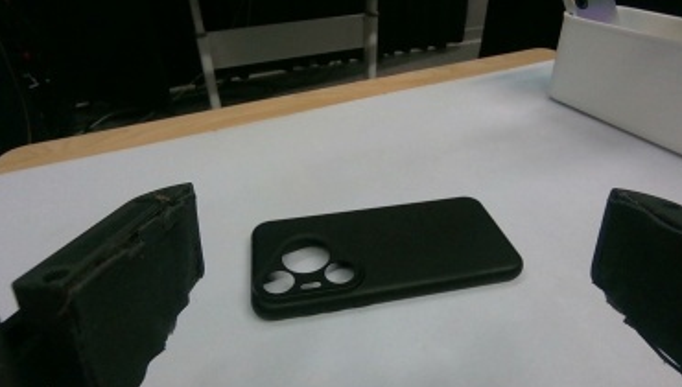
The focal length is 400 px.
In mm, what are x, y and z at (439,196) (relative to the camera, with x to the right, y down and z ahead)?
(78, 2, 312)

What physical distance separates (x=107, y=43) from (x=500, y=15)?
1.511 meters

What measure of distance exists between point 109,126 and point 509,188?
1850 mm

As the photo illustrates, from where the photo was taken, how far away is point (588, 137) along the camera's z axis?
385mm

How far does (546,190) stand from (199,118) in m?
0.372

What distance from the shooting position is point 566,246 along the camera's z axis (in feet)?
0.867

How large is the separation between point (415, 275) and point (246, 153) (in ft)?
0.673

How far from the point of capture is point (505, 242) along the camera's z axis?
25.4cm

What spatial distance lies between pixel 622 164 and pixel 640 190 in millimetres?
39

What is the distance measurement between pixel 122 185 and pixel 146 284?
296mm

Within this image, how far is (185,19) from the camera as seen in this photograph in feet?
5.960

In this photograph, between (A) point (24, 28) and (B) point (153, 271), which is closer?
(B) point (153, 271)

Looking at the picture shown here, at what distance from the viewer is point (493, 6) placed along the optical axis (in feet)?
4.828

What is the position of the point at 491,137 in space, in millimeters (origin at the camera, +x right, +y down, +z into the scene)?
(149, -56, 388)

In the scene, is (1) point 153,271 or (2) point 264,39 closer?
(1) point 153,271

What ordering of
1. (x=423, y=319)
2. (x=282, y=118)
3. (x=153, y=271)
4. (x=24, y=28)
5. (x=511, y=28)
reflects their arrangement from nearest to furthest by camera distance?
(x=153, y=271) < (x=423, y=319) < (x=282, y=118) < (x=511, y=28) < (x=24, y=28)

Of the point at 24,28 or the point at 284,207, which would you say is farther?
the point at 24,28

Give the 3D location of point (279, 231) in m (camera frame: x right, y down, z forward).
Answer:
(-0.040, 0.025, 0.266)

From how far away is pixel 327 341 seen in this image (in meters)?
0.212

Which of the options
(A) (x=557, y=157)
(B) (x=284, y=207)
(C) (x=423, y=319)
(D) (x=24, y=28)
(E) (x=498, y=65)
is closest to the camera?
(C) (x=423, y=319)

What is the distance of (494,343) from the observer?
20.7cm

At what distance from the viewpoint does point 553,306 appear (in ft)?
0.739

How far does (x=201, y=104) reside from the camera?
1.943 meters
